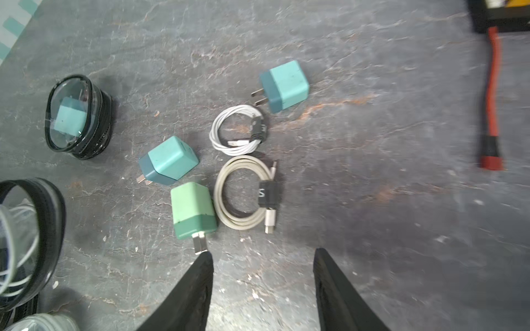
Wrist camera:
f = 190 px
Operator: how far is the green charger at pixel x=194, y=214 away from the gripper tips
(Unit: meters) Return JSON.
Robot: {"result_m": 0.095}
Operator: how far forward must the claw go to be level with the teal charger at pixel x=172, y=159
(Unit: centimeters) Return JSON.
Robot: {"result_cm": 10.7}
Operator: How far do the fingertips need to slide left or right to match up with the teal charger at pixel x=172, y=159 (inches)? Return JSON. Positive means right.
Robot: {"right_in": -3.6}
